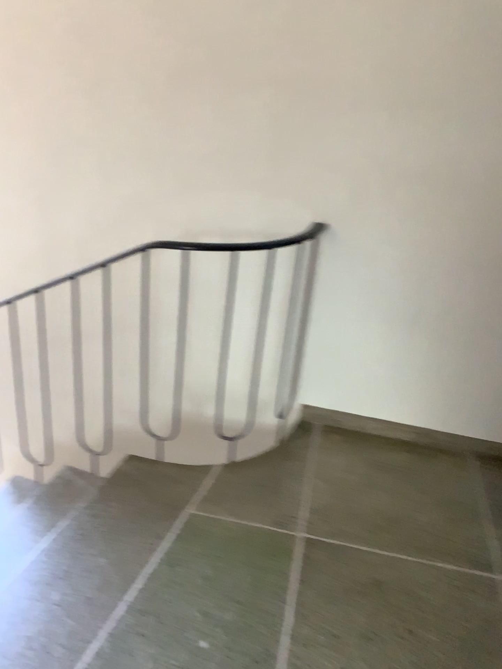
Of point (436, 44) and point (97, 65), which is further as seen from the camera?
point (97, 65)

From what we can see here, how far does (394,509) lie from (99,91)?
1956mm

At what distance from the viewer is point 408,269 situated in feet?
7.27

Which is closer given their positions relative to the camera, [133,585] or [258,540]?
[133,585]

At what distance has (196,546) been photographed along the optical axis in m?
1.88

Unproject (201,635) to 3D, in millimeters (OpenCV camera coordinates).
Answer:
(-138, 869, 1581)

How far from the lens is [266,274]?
2355 millimetres

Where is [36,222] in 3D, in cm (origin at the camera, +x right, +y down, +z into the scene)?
(-94, -46, 246)

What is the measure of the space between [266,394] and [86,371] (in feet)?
2.92

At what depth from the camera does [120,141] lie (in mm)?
2234

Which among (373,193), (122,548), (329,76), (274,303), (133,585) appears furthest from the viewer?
(274,303)

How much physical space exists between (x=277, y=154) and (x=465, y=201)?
717mm

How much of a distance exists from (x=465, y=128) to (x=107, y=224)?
1462mm

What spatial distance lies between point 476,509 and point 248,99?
5.79 ft

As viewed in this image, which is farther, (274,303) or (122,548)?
(274,303)

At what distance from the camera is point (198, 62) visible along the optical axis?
6.72 feet

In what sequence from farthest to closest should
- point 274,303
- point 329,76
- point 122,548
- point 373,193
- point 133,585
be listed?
point 274,303 > point 373,193 > point 329,76 > point 122,548 > point 133,585

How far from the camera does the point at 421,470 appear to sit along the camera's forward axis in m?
2.31

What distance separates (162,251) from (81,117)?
63cm

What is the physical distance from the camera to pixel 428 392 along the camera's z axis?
95.0 inches

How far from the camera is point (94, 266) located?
206 cm

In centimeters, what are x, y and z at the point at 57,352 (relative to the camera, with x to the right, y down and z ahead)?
(-94, 12, 273)

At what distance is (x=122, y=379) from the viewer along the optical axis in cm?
273
